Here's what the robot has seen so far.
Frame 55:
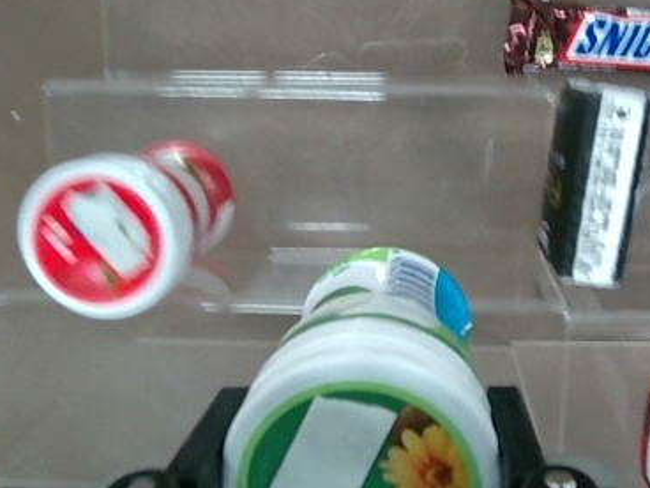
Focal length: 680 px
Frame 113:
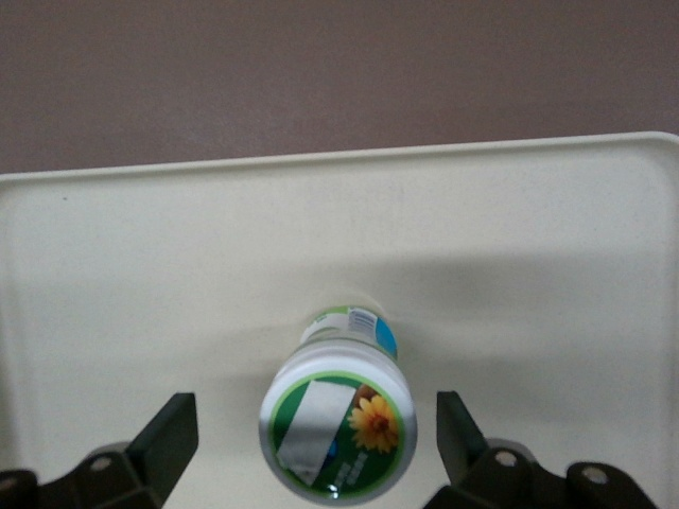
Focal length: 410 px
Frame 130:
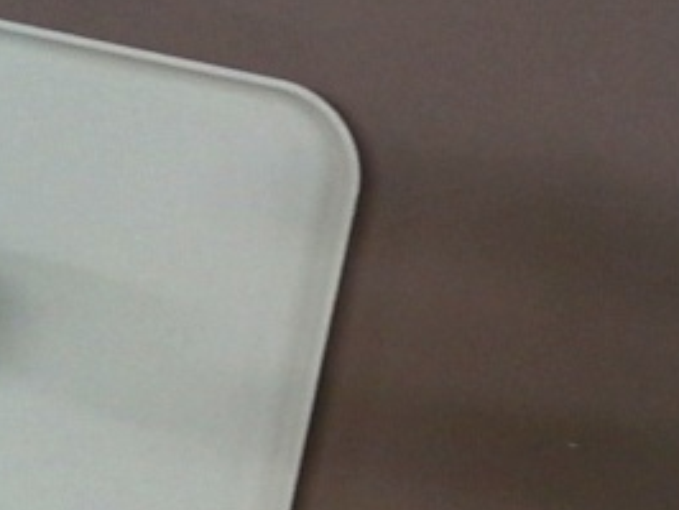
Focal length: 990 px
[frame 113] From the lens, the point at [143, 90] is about 21 cm away.
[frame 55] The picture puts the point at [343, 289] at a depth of 18 cm.
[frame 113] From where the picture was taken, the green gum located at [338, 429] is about 14 cm away.
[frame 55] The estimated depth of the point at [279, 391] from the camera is 13 cm.
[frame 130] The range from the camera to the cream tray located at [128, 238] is 38 cm.
